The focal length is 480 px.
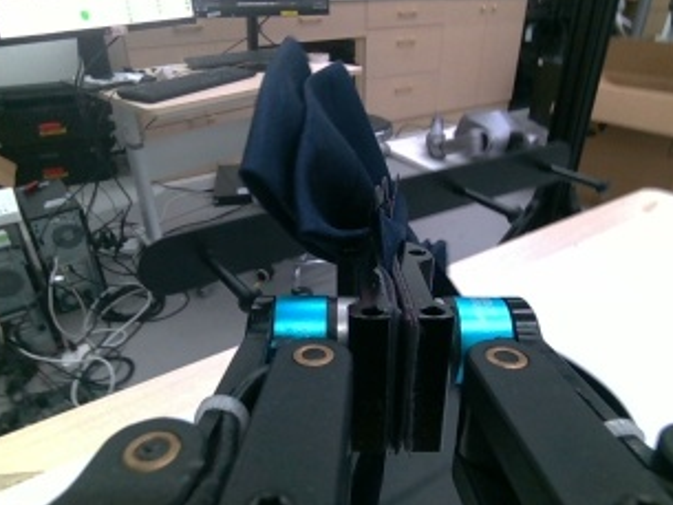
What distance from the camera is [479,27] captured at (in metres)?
3.229

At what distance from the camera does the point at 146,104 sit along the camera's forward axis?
1.215 meters

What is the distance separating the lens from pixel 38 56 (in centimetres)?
244.5

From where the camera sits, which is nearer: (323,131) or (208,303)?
(323,131)

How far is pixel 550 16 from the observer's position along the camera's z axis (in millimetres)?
3555

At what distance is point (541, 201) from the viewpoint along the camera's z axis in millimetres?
1500

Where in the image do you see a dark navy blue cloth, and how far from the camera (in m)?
(318, 159), 0.123 m

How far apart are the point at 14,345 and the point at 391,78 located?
251.8 cm

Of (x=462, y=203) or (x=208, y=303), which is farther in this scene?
(x=208, y=303)

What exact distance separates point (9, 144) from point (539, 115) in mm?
3012

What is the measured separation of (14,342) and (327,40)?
7.077ft

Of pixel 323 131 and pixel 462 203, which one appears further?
pixel 462 203

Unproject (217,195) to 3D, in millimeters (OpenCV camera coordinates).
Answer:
(-564, -271, 2265)

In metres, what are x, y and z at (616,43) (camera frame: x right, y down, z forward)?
(1.249, -0.935, 2.139)

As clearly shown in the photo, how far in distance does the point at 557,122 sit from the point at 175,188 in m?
1.808

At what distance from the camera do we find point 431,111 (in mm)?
3307

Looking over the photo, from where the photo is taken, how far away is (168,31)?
2160 mm

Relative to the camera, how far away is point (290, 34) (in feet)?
8.239
